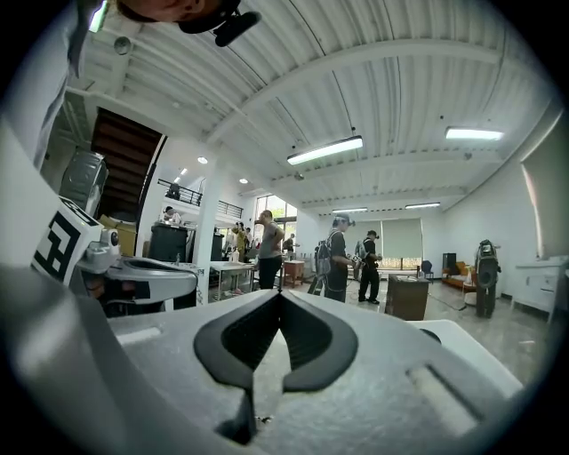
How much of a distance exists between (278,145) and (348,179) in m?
1.908

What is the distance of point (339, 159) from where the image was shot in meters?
2.360

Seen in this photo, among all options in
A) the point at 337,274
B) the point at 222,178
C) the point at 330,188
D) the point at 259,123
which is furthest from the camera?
the point at 330,188

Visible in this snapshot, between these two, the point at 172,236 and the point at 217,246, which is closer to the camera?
the point at 172,236

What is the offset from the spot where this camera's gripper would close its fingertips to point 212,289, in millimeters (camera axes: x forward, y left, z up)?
(2037, 1229, -1123)

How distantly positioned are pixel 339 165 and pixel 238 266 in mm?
2692

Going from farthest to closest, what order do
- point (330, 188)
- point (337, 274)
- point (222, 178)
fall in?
point (330, 188), point (222, 178), point (337, 274)

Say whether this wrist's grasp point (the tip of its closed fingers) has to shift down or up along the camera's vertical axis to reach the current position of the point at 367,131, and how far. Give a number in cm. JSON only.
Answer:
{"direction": "up", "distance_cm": 144.7}

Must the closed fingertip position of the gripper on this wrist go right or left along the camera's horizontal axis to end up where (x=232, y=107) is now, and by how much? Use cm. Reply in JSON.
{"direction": "left", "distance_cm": 55.9}

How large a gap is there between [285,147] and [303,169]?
76.5 centimetres

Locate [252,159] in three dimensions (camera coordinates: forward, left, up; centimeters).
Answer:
(260.1, 60.7, 134.5)

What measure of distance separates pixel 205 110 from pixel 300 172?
87.12 inches

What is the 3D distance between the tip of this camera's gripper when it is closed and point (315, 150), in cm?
206.1

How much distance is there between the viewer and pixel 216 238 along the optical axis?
7.720ft

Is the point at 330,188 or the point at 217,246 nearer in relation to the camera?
the point at 217,246

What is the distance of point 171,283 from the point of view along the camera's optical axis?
11.5 centimetres

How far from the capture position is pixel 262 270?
1.821 meters

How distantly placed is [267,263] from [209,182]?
5.316 feet

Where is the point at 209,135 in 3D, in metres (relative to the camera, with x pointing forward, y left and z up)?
(1.766, 1.145, 1.416)

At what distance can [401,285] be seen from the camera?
1.346 meters

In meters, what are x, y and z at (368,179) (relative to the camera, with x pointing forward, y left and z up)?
(2.847, -2.115, 1.100)

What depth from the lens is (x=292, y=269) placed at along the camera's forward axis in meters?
3.832

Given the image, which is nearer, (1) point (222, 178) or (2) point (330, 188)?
(1) point (222, 178)

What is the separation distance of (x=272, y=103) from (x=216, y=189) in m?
1.564

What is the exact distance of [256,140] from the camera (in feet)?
6.780

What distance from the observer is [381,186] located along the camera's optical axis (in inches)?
119.61

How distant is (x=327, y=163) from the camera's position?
8.339 ft
